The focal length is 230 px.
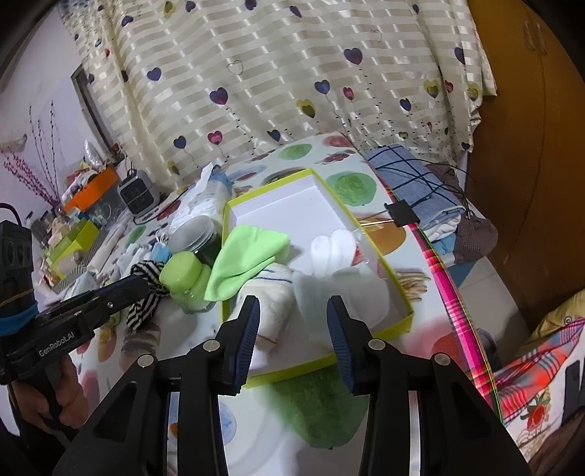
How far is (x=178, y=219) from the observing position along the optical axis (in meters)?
0.30

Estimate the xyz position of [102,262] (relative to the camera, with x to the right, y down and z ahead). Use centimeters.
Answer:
(-52.1, 4.6, 45.8)

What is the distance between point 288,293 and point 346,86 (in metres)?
0.69

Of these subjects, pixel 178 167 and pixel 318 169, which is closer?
pixel 318 169

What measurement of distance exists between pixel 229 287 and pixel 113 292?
0.10m

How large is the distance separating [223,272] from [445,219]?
1.849ft

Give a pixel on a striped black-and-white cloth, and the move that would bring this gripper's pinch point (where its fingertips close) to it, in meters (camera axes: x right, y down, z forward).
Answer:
(141,310), offset (-0.210, 0.054, 0.126)

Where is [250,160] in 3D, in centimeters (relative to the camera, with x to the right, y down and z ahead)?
(-11.1, -23.2, 57.8)

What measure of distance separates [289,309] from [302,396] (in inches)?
3.03

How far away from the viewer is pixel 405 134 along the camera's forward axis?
2.202ft

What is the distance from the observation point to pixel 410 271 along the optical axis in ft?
0.65

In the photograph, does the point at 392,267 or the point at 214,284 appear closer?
the point at 214,284

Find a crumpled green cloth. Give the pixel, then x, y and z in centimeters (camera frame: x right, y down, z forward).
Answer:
(245, 258), at (-4.0, 1.1, 19.3)

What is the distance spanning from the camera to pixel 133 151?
58.7 cm

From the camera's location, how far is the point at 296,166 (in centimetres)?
44.9

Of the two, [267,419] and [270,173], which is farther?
[270,173]

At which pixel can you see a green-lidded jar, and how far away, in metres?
[183, 278], 0.212 metres

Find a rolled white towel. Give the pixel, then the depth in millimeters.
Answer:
(272, 298), 178 millimeters

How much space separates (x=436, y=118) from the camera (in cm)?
61.2

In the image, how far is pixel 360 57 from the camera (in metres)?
0.50

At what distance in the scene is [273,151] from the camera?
567 millimetres
